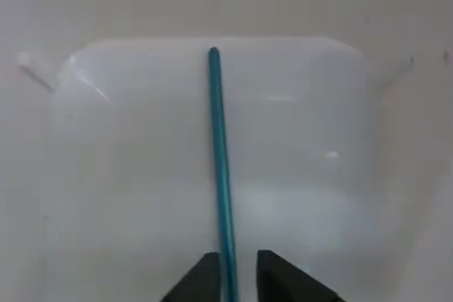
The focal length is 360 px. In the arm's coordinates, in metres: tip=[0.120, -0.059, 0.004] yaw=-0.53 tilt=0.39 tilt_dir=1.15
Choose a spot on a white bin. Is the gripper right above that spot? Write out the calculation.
White bin: at (29, 227)
Going straight down, the gripper lands at: (236, 258)
Offset right in the picture ≈ -0.077 m
Offset up in the picture ≈ 0.011 m
Picture right, in the arm's axes = (cos(yaw), sin(yaw)) = (cos(-0.53), sin(-0.53)) = (0.863, -0.506)
Picture up, in the arm's axes = (-sin(yaw), cos(yaw)) = (0.506, 0.863)
Move = offset right × picture right + offset up × picture up = -0.077 × (0.863, -0.506) + 0.011 × (0.506, 0.863) = (-0.061, 0.048) m
New position = tip + move = (0.120, -0.059) + (-0.061, 0.048) = (0.059, -0.011) m
Length of the move = √((-0.061)² + 0.048²) = 0.078 m
Lined up (within 0.02 m)? 0.078 ≥ 0.02, so no
